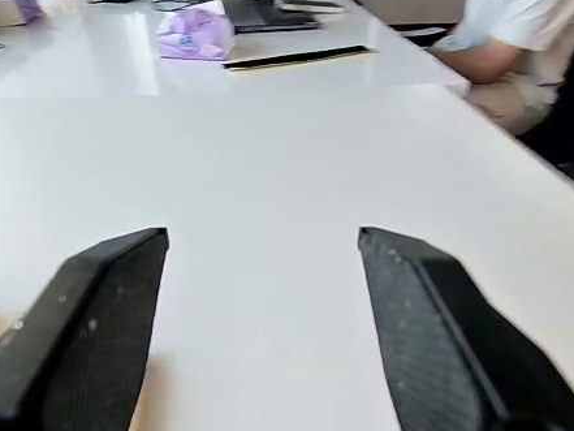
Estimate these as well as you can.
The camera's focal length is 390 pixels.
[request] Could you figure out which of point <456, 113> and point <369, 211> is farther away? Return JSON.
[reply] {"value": "point <456, 113>"}
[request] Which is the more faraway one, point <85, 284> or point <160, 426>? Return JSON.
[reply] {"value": "point <160, 426>"}
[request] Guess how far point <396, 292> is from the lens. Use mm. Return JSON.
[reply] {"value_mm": 79}
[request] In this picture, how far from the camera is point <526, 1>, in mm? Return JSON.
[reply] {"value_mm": 831}
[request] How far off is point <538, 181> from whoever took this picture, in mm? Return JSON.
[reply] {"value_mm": 373}
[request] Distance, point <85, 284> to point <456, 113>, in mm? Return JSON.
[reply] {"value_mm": 507}
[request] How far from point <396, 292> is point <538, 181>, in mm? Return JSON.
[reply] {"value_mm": 365}
